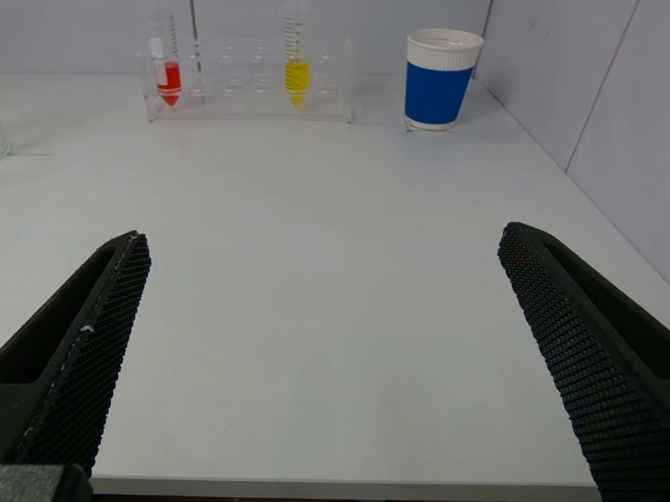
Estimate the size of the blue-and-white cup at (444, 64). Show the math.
True size ≈ 10.9 cm
Endpoints: (441, 129), (446, 29)
Apparent size = √((446 - 441)² + (129 - 29)²) = 100 px
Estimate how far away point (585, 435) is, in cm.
8.7
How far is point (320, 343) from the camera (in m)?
0.279
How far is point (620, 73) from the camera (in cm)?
37.5
